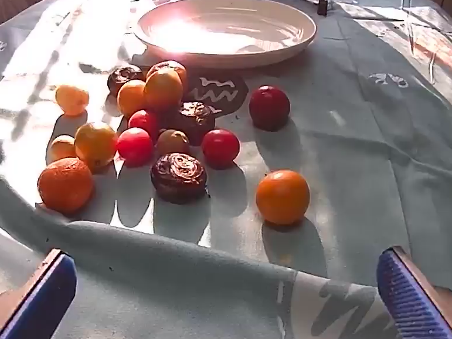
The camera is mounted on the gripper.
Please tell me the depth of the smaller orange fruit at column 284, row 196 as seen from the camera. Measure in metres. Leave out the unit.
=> 0.239
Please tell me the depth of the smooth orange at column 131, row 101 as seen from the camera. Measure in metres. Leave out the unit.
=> 0.345
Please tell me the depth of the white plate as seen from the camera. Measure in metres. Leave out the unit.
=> 0.533
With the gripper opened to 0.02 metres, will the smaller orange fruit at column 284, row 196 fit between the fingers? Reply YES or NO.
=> NO
